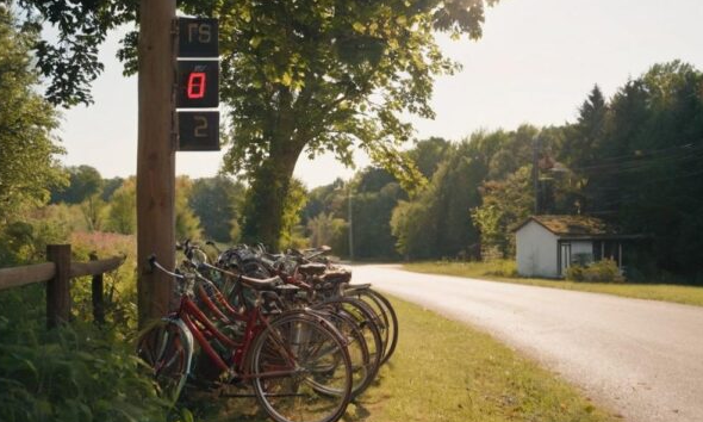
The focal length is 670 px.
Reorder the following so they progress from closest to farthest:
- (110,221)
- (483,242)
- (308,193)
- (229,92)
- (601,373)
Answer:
1. (601,373)
2. (229,92)
3. (308,193)
4. (110,221)
5. (483,242)

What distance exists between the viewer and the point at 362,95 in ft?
64.9

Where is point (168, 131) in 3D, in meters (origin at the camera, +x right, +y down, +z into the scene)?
(-1.59, -0.70, 5.98)

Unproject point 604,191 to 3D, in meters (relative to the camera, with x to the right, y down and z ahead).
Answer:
(21.75, -1.69, 56.77)

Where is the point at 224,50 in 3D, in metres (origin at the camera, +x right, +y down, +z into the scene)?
(-2.00, -2.54, 10.75)

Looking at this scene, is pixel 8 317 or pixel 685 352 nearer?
pixel 8 317

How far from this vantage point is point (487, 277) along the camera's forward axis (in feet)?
128

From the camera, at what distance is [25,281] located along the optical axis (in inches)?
159

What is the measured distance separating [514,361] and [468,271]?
125 ft

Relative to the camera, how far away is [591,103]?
6258 centimetres

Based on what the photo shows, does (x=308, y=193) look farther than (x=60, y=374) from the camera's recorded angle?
Yes

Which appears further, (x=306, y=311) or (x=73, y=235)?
(x=73, y=235)

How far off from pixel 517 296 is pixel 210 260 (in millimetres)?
13137

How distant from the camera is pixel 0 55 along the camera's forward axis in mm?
23197

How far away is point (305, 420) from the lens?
5683 mm

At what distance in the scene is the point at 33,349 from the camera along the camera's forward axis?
3335 mm

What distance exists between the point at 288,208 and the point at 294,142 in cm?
205

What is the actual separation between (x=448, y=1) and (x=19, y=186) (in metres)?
20.8

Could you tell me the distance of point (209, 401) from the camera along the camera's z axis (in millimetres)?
5988

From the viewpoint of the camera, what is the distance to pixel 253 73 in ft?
35.7

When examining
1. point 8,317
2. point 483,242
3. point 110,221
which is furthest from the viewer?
point 483,242

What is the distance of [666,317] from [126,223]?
123 feet

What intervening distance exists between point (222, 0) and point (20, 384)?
25.1 ft
